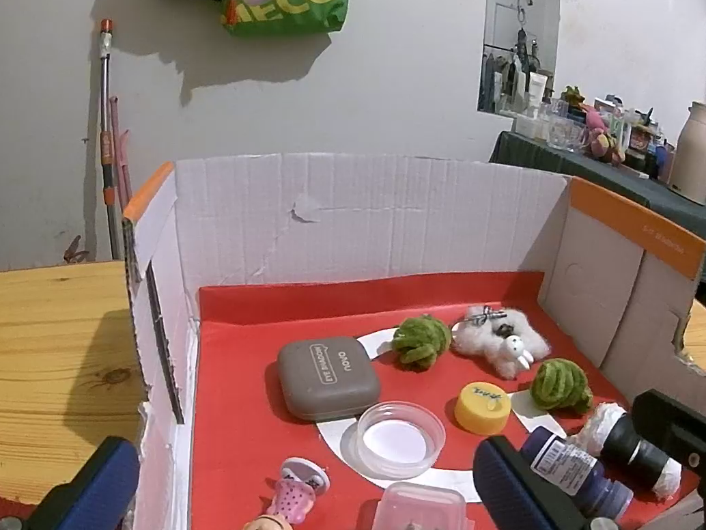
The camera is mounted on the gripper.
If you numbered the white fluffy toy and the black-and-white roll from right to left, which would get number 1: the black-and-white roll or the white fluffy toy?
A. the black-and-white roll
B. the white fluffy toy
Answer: A.
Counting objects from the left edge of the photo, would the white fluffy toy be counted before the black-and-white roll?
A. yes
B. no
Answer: A.
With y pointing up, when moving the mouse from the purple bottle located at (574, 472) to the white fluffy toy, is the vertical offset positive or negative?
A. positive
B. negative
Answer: A.
